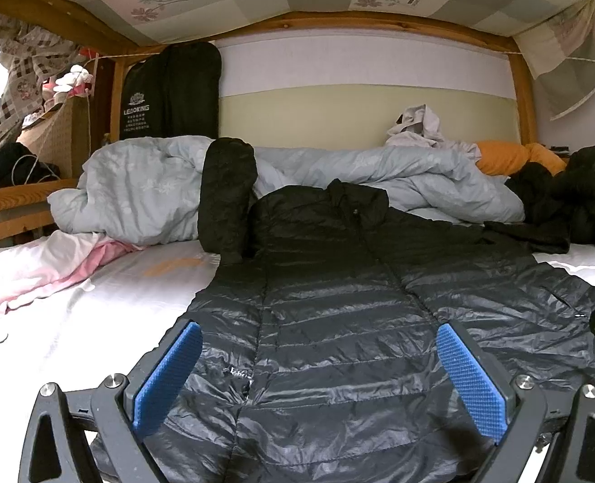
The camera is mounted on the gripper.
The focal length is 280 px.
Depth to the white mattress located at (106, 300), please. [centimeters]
36.2

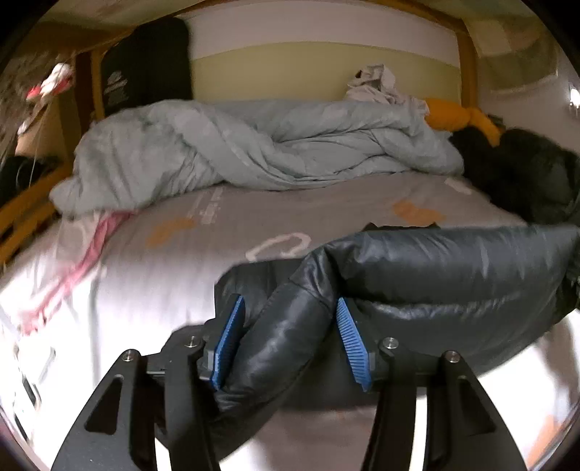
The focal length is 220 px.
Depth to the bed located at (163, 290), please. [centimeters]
31.5

